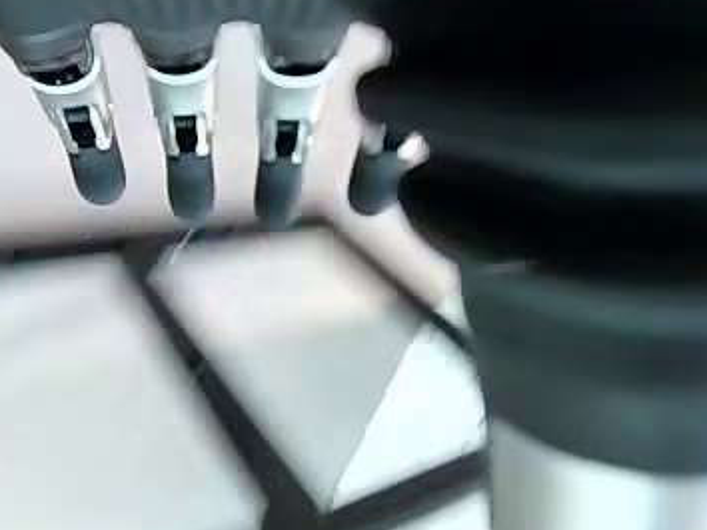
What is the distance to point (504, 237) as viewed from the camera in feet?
0.19

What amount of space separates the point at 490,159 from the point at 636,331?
0.02 meters

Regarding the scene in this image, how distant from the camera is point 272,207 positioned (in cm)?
16.8

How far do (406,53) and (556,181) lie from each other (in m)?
0.02

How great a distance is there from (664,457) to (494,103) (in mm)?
37

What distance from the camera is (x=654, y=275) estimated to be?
0.171 feet

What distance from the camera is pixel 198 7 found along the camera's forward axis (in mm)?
69

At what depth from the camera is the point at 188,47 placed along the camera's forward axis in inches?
3.68

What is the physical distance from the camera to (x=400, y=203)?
0.227 ft

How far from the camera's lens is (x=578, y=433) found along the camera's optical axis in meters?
0.07

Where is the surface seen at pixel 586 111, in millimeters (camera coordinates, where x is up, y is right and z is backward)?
(11, 16, -46)

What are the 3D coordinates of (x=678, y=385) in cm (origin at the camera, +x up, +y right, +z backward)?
(-1.2, 3.0, -6.2)

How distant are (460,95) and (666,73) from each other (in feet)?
0.04

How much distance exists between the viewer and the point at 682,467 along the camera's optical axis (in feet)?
0.19

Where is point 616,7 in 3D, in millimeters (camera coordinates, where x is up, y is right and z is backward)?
(17, 17, -44)

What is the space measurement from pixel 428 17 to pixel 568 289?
0.084ft

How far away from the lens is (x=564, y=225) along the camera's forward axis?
56mm
